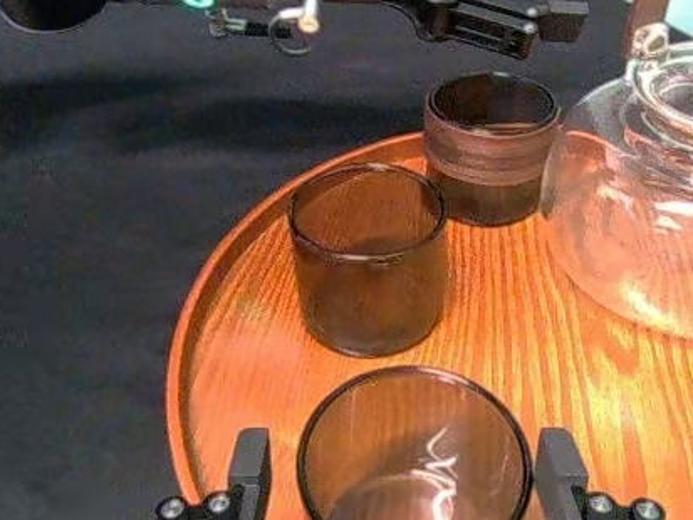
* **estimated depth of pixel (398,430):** 20.7 centimeters
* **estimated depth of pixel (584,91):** 47.4 centimeters
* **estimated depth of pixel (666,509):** 23.0 centimeters
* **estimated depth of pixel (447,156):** 34.4 centimeters
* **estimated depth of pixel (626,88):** 29.5 centimeters
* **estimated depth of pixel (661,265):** 27.0 centimeters
